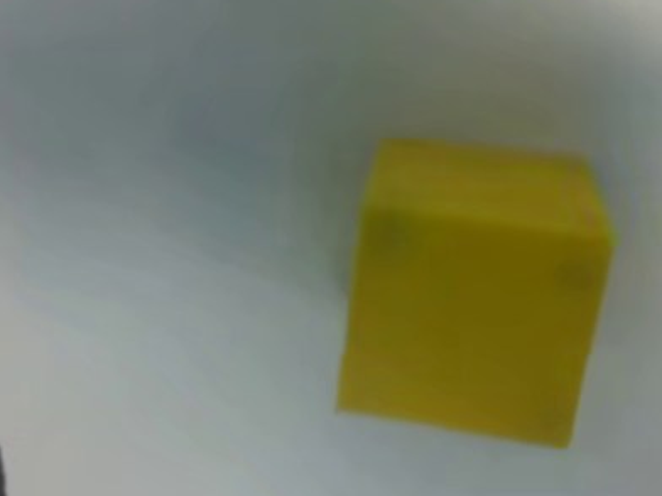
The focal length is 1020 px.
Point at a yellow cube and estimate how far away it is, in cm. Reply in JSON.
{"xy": [485, 243], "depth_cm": 16.5}
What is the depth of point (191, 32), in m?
0.196
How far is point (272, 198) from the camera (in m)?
0.208
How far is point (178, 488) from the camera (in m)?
0.240
